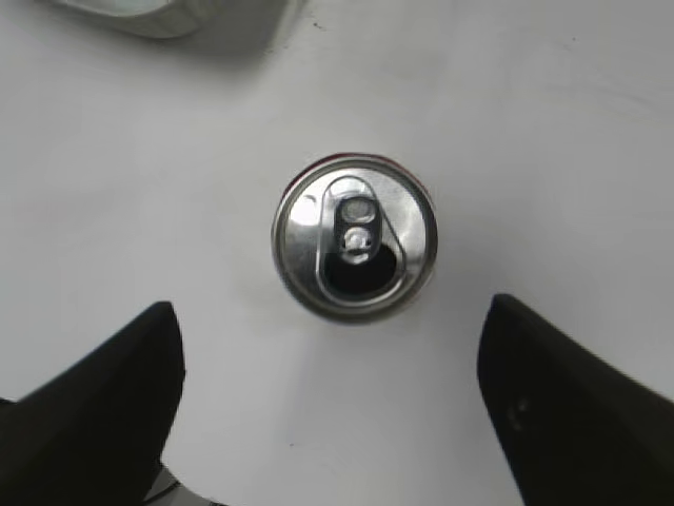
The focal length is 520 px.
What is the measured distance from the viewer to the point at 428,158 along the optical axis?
297mm

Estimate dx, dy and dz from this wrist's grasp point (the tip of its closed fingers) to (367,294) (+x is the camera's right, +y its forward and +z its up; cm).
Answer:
(1.0, 4.8, 0.6)

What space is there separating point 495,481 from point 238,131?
0.870ft

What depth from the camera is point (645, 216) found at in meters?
0.307

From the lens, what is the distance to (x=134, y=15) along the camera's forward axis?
0.199 metres

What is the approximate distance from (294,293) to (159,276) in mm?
160

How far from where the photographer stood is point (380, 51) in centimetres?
28.8

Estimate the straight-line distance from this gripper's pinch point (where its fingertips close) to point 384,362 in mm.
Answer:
201

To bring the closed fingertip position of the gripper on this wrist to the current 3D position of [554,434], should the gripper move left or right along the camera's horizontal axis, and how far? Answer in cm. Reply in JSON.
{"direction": "right", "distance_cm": 3.8}

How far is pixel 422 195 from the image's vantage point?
0.165 m

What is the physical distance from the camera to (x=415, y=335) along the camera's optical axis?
12.24 inches

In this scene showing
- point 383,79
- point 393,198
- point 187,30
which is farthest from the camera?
point 383,79

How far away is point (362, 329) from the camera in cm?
30.9

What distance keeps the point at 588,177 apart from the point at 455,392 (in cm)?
15.0

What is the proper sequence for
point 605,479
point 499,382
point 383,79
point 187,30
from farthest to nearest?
point 383,79, point 187,30, point 499,382, point 605,479

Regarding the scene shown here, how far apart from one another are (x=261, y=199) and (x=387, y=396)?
0.463 ft

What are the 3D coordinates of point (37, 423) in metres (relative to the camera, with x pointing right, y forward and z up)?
(-0.042, 0.072, -0.026)

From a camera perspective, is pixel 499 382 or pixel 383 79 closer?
pixel 499 382

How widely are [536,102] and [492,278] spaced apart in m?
0.104

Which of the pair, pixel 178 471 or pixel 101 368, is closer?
pixel 101 368

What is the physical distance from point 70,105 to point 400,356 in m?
0.236

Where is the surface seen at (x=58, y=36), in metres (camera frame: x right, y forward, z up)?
(-0.151, 0.281, 0.106)

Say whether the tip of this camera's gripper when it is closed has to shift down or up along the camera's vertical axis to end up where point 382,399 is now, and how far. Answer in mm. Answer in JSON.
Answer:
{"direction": "down", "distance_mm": 75}

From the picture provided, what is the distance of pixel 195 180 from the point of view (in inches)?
11.55

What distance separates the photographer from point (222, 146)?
291mm

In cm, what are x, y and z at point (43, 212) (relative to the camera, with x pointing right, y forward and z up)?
(-16.6, 29.3, 1.2)

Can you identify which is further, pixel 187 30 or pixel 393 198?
pixel 187 30
